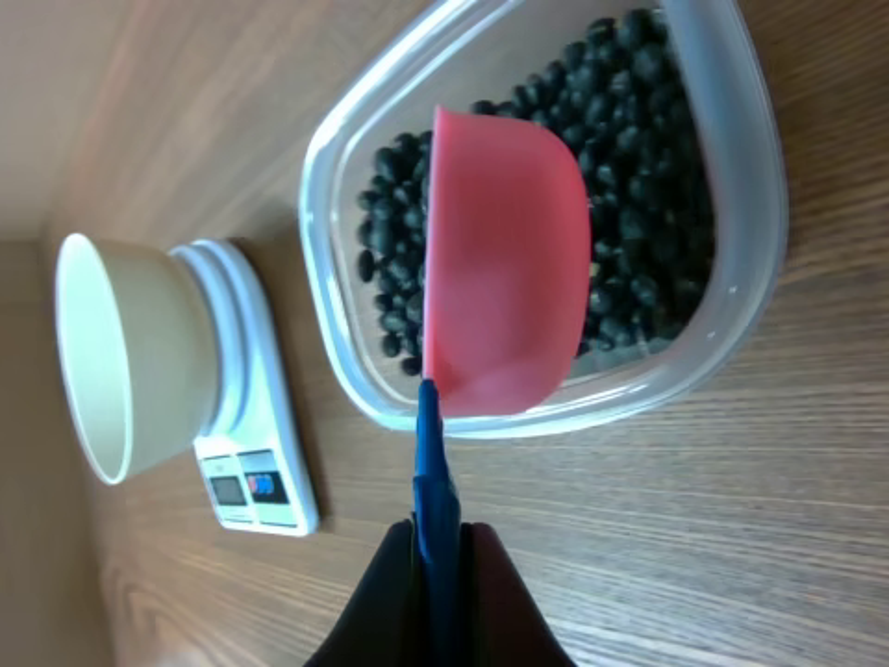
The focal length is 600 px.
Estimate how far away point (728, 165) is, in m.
0.116
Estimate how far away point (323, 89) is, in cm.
33.8
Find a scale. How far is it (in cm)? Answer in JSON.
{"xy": [252, 464], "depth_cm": 42.3}
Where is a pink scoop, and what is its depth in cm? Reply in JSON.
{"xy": [478, 260], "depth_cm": 11.9}
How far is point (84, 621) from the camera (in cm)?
98.6
